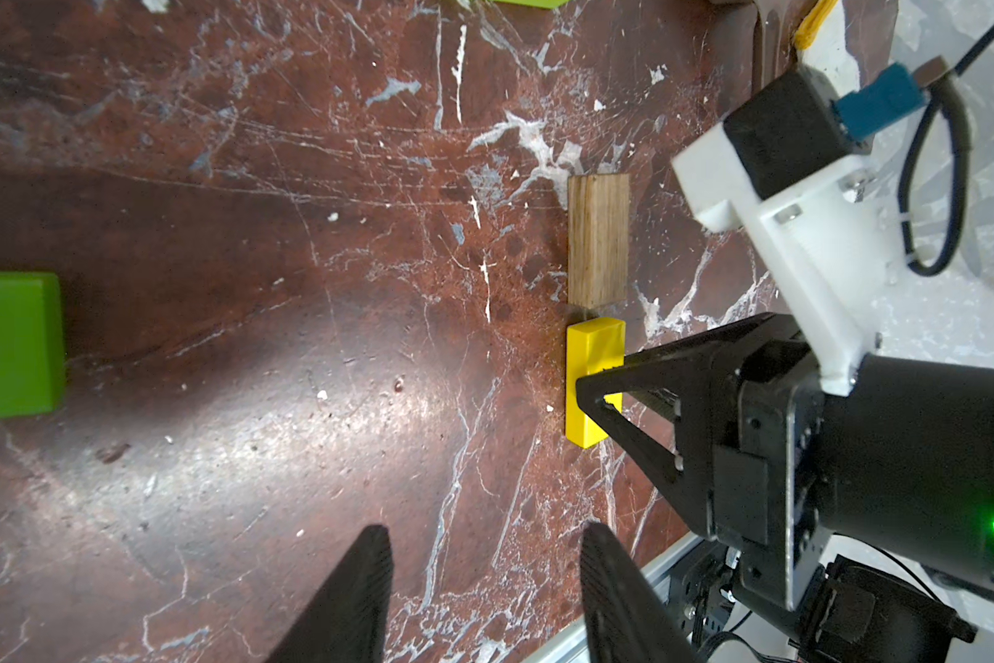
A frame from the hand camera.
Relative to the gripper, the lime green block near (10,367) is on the left.
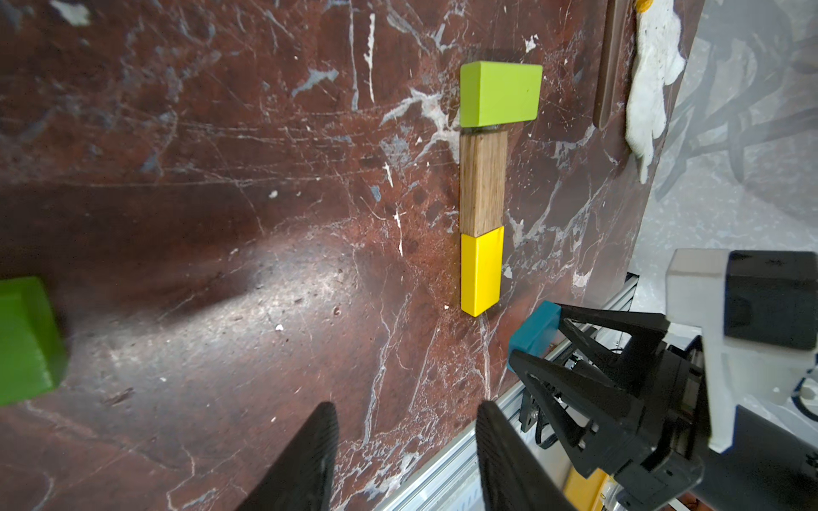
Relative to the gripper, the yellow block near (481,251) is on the right.
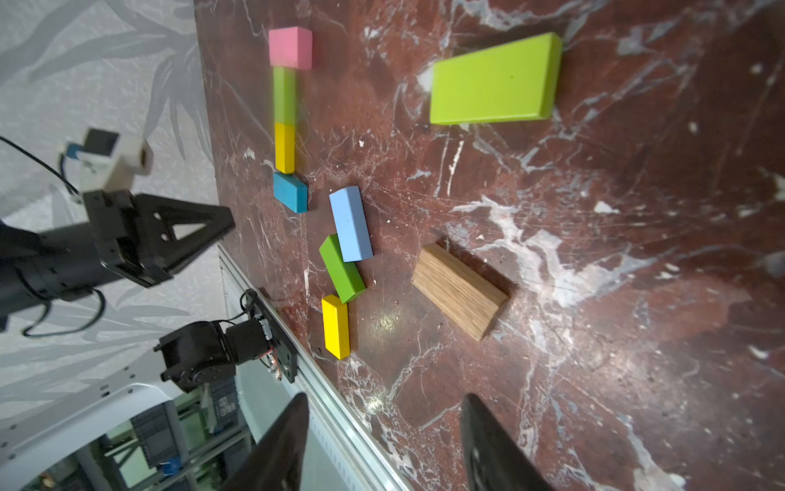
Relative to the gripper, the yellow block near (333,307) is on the left.
